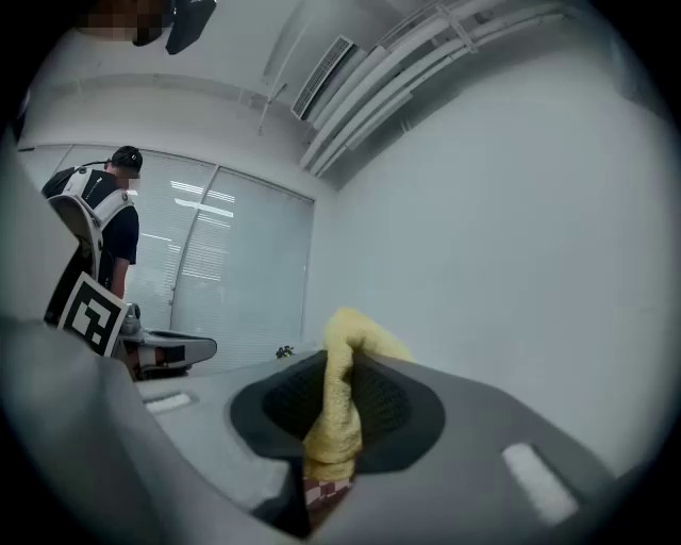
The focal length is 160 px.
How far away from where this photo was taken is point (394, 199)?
1147 mm

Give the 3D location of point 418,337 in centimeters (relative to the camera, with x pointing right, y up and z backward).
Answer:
(43.2, -36.8, -82.8)

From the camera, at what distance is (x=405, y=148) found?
110.2 cm

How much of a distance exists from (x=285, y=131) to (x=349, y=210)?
143.3 centimetres

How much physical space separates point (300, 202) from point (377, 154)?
3.121 ft

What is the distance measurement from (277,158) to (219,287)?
4.917 feet

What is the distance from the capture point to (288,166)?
5.202 feet

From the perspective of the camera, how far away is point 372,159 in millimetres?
1443

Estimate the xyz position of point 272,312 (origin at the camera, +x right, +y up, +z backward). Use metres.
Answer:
(-0.600, -0.337, -1.295)

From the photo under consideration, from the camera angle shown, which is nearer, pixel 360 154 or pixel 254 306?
pixel 254 306

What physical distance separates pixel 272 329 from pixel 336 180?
6.379 feet

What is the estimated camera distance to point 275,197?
4.818 ft

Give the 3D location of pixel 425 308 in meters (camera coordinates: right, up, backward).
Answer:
(0.463, -0.196, -0.835)

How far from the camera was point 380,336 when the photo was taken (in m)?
0.11

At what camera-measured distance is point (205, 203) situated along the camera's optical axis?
1.06 meters

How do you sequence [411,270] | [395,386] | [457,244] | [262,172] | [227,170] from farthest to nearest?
1. [262,172]
2. [227,170]
3. [411,270]
4. [457,244]
5. [395,386]

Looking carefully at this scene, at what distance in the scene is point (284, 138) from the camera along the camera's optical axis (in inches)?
62.87

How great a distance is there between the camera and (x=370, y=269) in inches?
48.47

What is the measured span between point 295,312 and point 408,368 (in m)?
1.45

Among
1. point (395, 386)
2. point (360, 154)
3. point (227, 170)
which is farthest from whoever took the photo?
point (360, 154)

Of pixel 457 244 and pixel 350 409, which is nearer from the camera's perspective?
pixel 350 409

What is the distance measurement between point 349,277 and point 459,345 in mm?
978

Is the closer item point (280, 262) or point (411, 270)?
point (411, 270)
